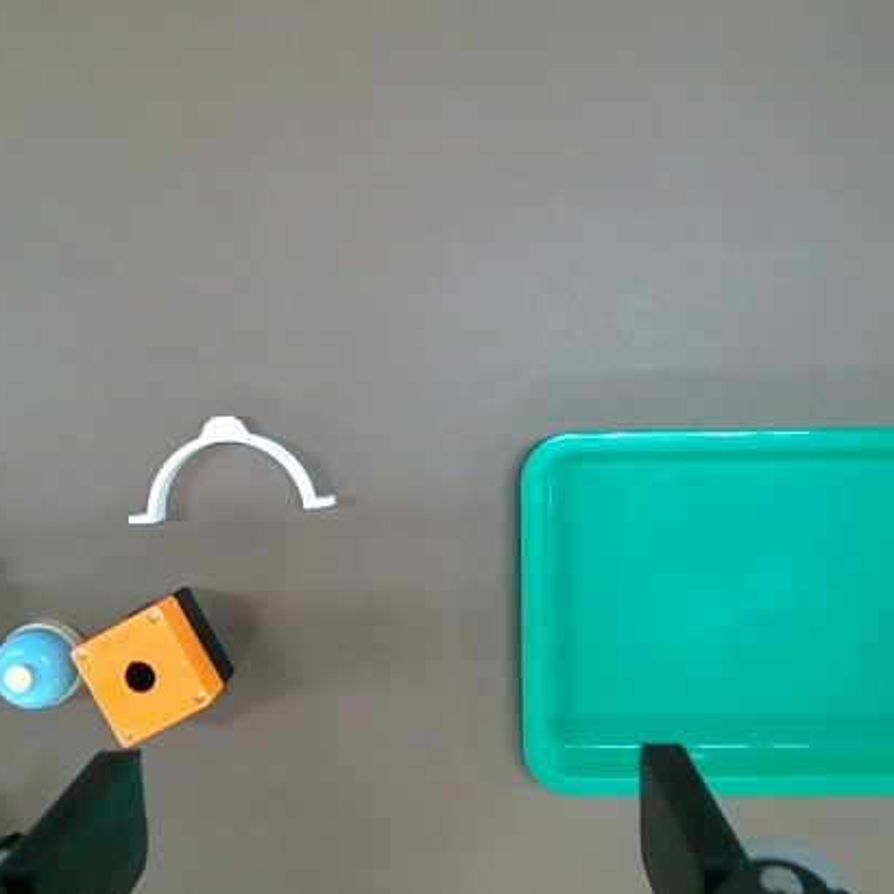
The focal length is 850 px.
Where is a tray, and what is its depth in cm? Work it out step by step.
Position in the image: (764, 598)
Opposite edges: (758, 432), (758, 792)
Size in the image = 792 − 432 = 360 px
Real size ≈ 26.0 cm
Distance = focal length × real size ÷ size in the image = 850 × 26.0 ÷ 360 = 61.4 cm
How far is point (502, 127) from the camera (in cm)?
60.4
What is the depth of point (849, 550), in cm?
61.6
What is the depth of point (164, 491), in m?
0.618
